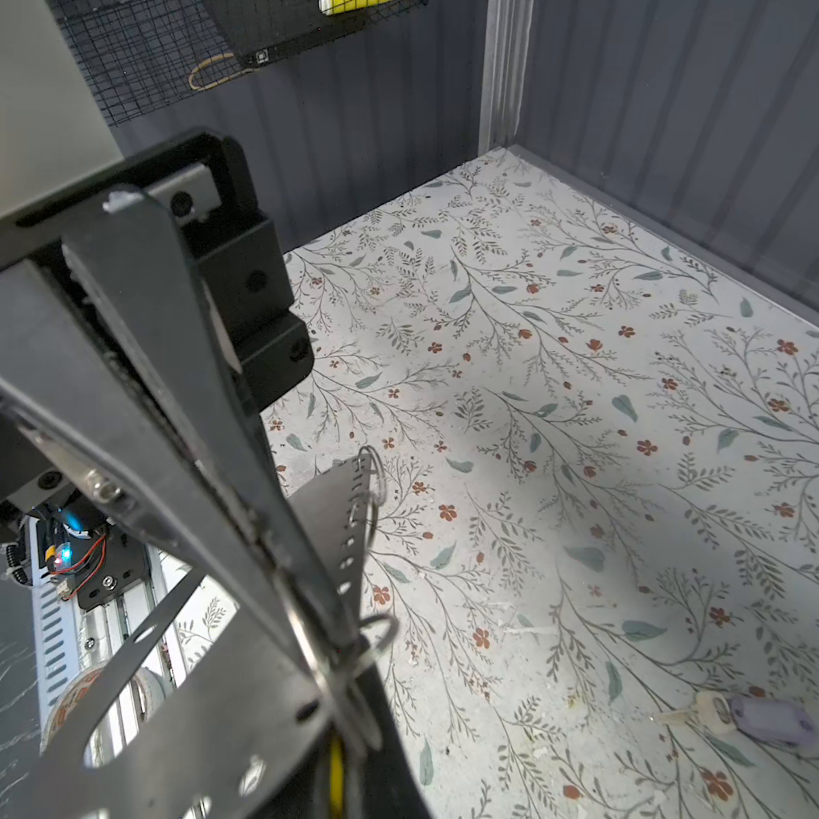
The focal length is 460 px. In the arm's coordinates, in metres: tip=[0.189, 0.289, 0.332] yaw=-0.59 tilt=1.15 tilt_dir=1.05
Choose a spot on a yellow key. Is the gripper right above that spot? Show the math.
Yellow key: at (336, 777)
Where the gripper would land: (345, 664)
Gap right in the picture ≈ 0.004 m
Gap up in the picture ≈ -0.018 m
Picture right, in the arm's axes = (cos(yaw), sin(yaw)) = (cos(-0.59), sin(-0.59)) = (0.831, -0.556)
Picture up, in the arm's axes = (-sin(yaw), cos(yaw)) = (0.556, 0.831)
Move = gap right × picture right + gap up × picture up = 0.004 × (0.831, -0.556) + (-0.018) × (0.556, 0.831) = (-0.007, -0.017) m
Goal = tip + move = (0.189, 0.289) + (-0.007, -0.017) = (0.182, 0.272) m
Distance to move = √((-0.007)² + (-0.017)²) = 0.018 m
Lined up (within 0.02 m)? 0.018 < 0.02, so yes
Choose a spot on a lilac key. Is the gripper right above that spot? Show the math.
Lilac key: at (770, 721)
Where the gripper would land: (345, 664)
Gap right in the picture ≈ 0.248 m
Gap up in the picture ≈ 0.023 m (measured parallel to the ground, though from here the point appears below the landing spot)
Picture right, in the arm's axes = (cos(yaw), sin(yaw)) = (cos(-0.59), sin(-0.59)) = (0.831, -0.556)
Picture up, in the arm's axes = (-sin(yaw), cos(yaw)) = (0.556, 0.831)
Move = gap right × picture right + gap up × picture up = 0.248 × (0.831, -0.556) + 0.023 × (0.556, 0.831) = (0.219, -0.119) m
Goal = tip + move = (0.189, 0.289) + (0.219, -0.119) = (0.408, 0.170) m
Distance to move = √(0.219² + (-0.119)²) = 0.249 m
Lined up (within 0.02 m)? 0.249 ≥ 0.02, so no
